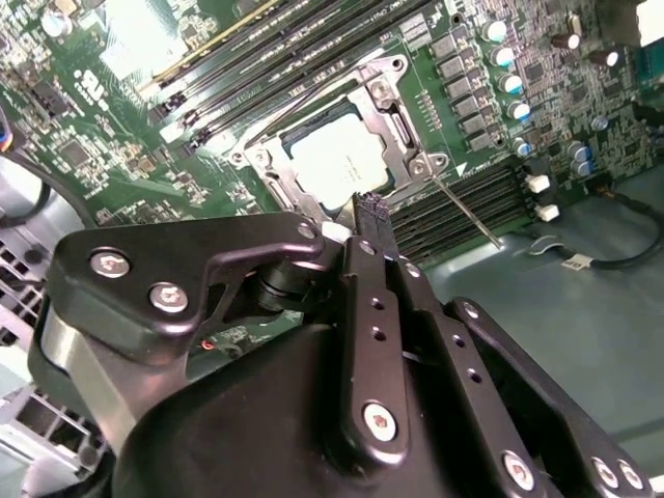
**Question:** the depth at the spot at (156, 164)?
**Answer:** approx. 22.1 cm

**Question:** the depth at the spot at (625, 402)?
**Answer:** approx. 15.2 cm

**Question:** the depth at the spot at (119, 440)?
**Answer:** approx. 6.4 cm

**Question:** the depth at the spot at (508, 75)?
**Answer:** approx. 19.6 cm

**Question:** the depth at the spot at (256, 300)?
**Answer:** approx. 10.9 cm

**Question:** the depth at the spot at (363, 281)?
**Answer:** approx. 10.1 cm

